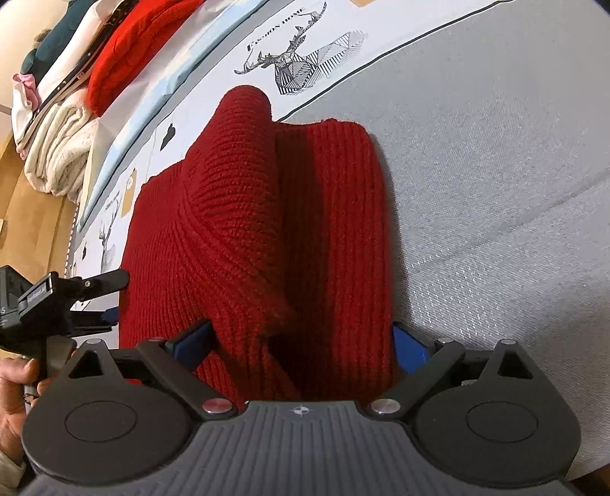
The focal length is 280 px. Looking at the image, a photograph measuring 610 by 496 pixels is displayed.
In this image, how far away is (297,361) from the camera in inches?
5.81

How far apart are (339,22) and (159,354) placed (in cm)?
40.5

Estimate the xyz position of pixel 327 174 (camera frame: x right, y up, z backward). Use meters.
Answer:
(0.015, 0.052, -0.177)

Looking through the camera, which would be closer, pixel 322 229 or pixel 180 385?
pixel 180 385

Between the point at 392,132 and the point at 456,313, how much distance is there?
14.6cm

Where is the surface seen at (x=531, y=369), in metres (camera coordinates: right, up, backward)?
(0.069, -0.034, -0.060)

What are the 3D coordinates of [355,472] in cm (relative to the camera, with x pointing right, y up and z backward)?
(0.9, -3.8, -3.8)

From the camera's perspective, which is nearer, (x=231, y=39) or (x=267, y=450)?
(x=267, y=450)

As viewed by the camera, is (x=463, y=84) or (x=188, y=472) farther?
(x=463, y=84)

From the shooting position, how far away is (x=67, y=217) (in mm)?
1077

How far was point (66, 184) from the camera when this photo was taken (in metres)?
0.95

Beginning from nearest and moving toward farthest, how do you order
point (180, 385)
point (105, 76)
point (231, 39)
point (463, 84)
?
1. point (180, 385)
2. point (463, 84)
3. point (231, 39)
4. point (105, 76)

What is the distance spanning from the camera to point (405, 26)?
0.720ft

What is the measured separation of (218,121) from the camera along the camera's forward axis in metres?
0.17

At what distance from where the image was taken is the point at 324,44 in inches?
11.26

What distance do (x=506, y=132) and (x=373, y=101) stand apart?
121 millimetres

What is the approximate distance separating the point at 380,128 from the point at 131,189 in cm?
58.4

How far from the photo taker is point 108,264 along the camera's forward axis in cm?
56.3

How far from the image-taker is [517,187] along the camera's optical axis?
0.14m

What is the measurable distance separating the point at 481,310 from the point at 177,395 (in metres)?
0.16

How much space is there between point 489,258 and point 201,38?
0.81 meters

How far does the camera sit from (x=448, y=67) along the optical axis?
18.3 centimetres

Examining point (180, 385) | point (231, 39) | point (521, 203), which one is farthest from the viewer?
point (231, 39)
